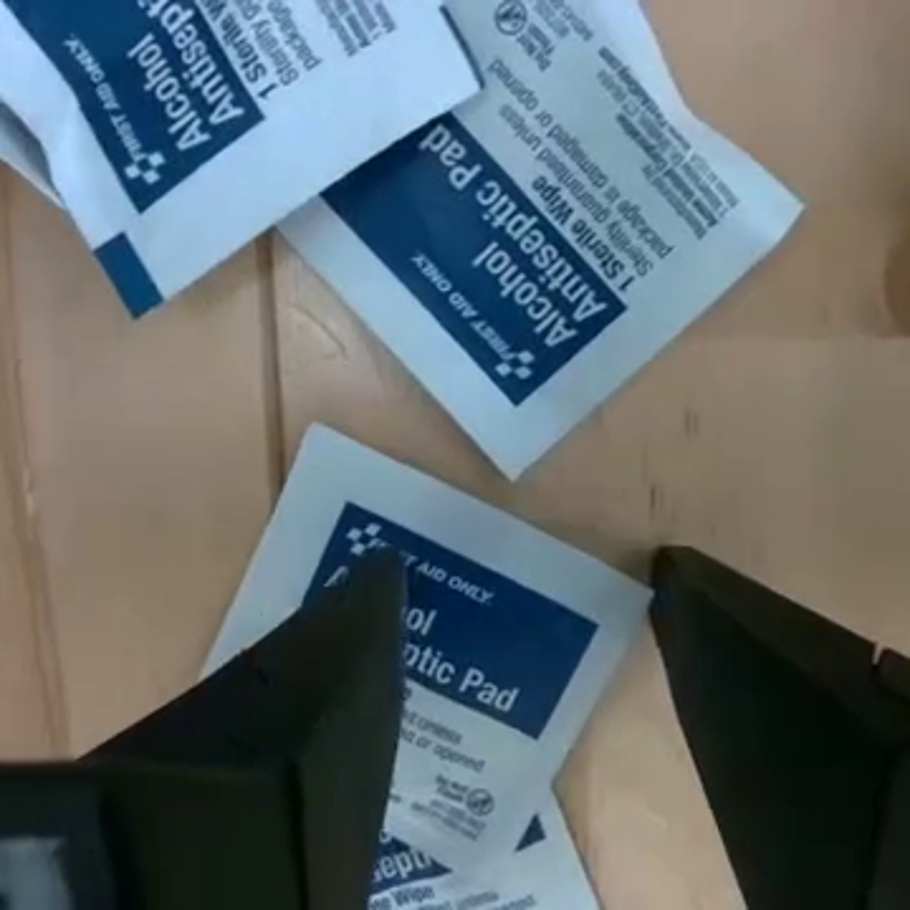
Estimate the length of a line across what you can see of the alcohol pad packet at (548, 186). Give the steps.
Physical size ≈ 4.6 cm
Edges: (382, 341), (669, 74)
Apparent size = sqrt((669 - 382)^2 + (341 - 74)^2) = 392 px
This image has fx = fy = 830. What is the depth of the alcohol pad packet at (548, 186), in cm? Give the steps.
Depth = focal length * physical size / apparent size = 830 * 4.6 / 392 = 9.7 cm
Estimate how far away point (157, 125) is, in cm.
9.3
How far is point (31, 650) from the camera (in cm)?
11.9
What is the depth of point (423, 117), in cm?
9.2
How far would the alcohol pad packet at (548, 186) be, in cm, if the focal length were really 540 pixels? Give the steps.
Depth = focal length * physical size / apparent size = 540 * 4.6 / 392 = 6.3 cm
